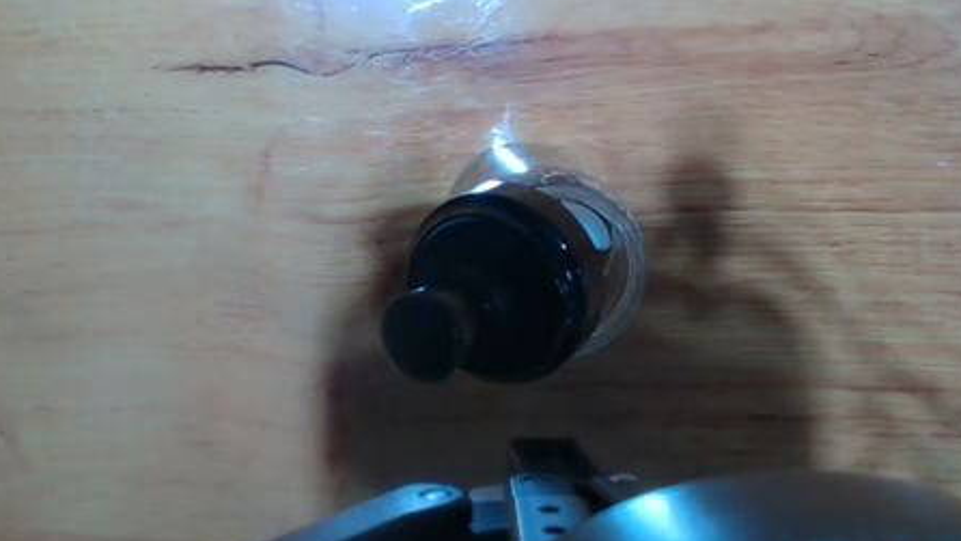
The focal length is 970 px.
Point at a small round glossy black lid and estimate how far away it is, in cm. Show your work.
Position in the image: (494, 311)
Endpoints: (410, 257), (591, 332)
Size in the image = √((591 - 410)² + (332 - 257)²) = 196 px
True size ≈ 6.2 cm
Depth = focal length · true size / size in the image = 970 · 6.2 / 196 = 30.7 cm
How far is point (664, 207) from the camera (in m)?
0.42
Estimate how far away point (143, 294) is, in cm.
43.1
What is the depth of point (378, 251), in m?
0.42
